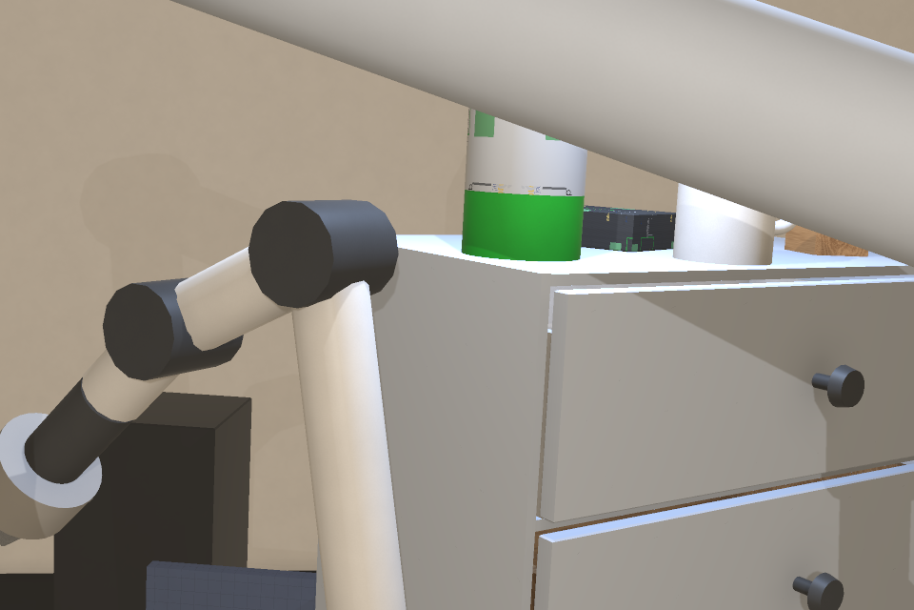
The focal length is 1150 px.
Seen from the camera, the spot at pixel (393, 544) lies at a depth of 62.8 centimeters.
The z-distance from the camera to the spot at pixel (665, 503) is 70.7 centimeters.
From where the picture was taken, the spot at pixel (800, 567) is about 77.4 centimeters away.
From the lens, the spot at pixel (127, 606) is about 286.8 centimeters away.
